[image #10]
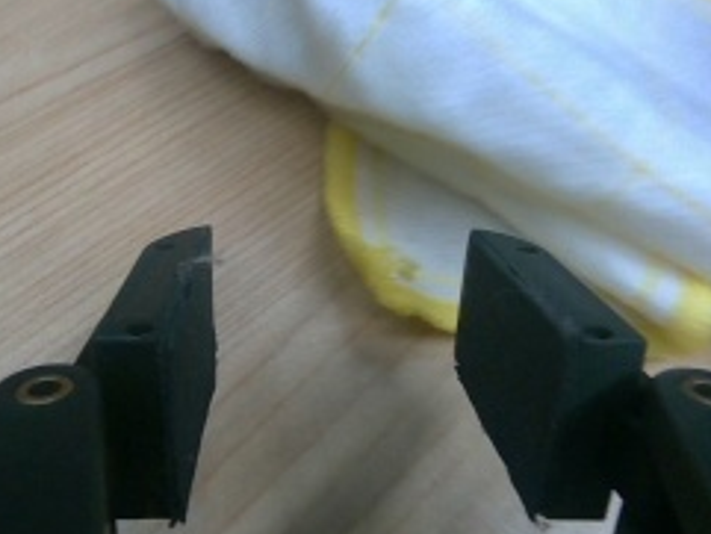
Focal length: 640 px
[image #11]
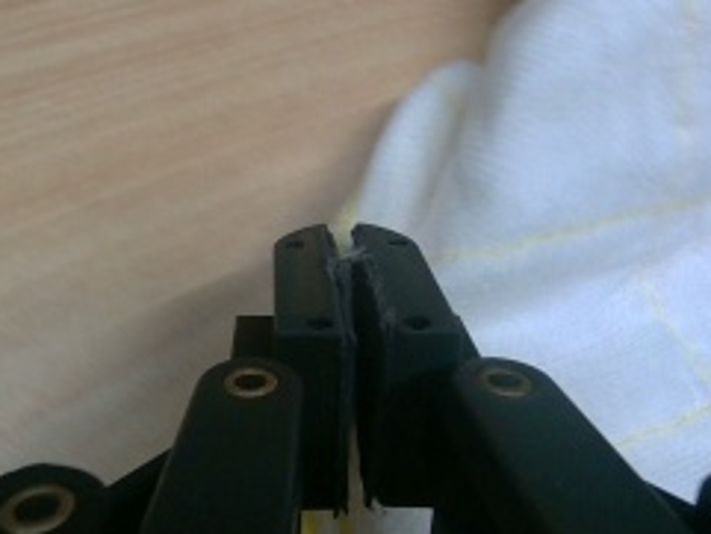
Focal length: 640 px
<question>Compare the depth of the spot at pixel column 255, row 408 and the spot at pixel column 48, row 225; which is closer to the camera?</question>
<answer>the spot at pixel column 255, row 408</answer>
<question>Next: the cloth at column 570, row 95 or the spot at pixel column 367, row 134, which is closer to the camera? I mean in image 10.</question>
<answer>the cloth at column 570, row 95</answer>
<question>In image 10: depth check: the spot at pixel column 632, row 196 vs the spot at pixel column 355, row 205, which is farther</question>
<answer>the spot at pixel column 355, row 205</answer>
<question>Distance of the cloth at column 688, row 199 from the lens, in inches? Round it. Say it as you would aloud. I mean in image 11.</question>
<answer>five inches</answer>
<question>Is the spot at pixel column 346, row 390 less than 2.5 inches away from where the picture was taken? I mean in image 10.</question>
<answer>no</answer>
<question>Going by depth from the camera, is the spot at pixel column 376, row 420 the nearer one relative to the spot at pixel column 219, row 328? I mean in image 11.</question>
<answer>yes</answer>
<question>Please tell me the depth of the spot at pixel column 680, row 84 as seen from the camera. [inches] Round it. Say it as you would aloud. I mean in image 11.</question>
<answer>six inches</answer>
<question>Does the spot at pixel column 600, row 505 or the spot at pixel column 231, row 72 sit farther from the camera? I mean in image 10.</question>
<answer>the spot at pixel column 231, row 72</answer>
